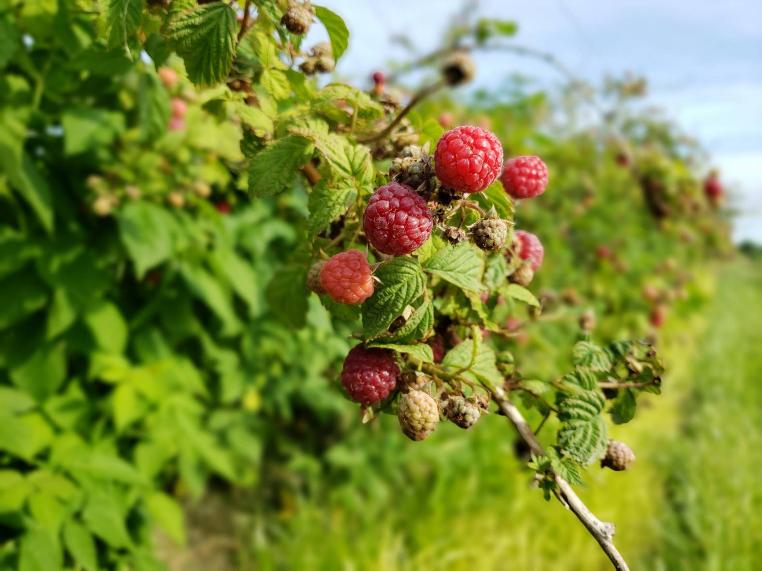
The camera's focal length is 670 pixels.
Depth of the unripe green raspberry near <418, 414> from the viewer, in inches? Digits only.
7.5

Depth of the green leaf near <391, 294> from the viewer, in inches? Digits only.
7.6

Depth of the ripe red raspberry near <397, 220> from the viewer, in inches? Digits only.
7.0

